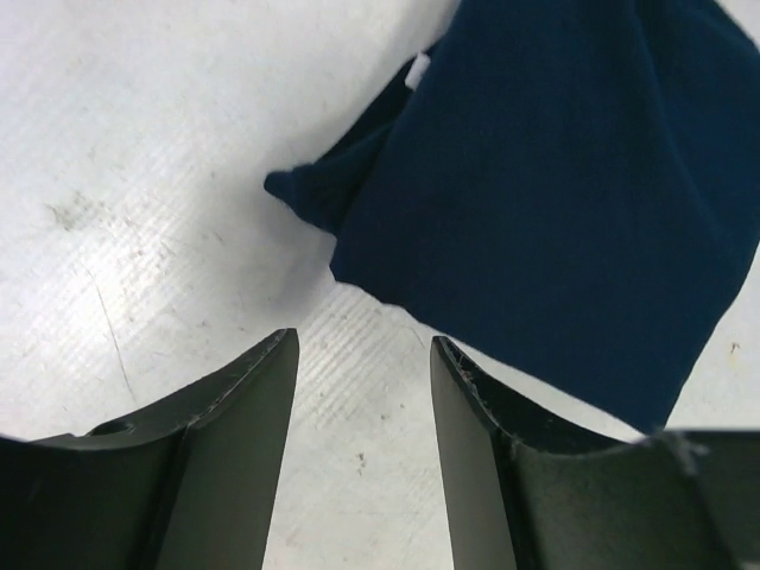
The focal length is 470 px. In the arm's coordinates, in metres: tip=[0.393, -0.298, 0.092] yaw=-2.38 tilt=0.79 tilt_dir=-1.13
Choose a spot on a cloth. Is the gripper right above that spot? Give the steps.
Cloth: pixel (552, 202)
Where the gripper would land: (320, 304)
Error right in the picture: about 0.123 m
Error up in the picture: about 0.049 m
Picture right, in the arm's axes = (cos(yaw), sin(yaw)) = (cos(-2.38), sin(-2.38)) = (-0.724, -0.690)
Picture up, in the arm's axes = (-sin(yaw), cos(yaw)) = (0.690, -0.724)
Move = error right * picture right + error up * picture up = 0.123 * (-0.724, -0.690) + 0.049 * (0.690, -0.724) = (-0.055, -0.120) m
Target = tip + move = (0.393, -0.298) + (-0.055, -0.120) = (0.338, -0.418) m
Length of the move = sqrt((-0.055)^2 + (-0.120)^2) = 0.132 m
Lined up (within 0.02 m)? 0.132 >= 0.02, so no
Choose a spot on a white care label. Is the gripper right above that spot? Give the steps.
White care label: pixel (420, 64)
Where the gripper would land: (320, 304)
Error right in the picture: about 0.047 m
Error up in the picture: about 0.110 m
Picture right, in the arm's axes = (cos(yaw), sin(yaw)) = (cos(-2.38), sin(-2.38)) = (-0.724, -0.690)
Picture up, in the arm's axes = (-sin(yaw), cos(yaw)) = (0.690, -0.724)
Move = error right * picture right + error up * picture up = 0.047 * (-0.724, -0.690) + 0.110 * (0.690, -0.724) = (0.042, -0.112) m
Target = tip + move = (0.393, -0.298) + (0.042, -0.112) = (0.435, -0.410) m
Length of the move = sqrt(0.042^2 + (-0.112)^2) = 0.120 m
Lined up (within 0.02 m)? 0.120 >= 0.02, so no
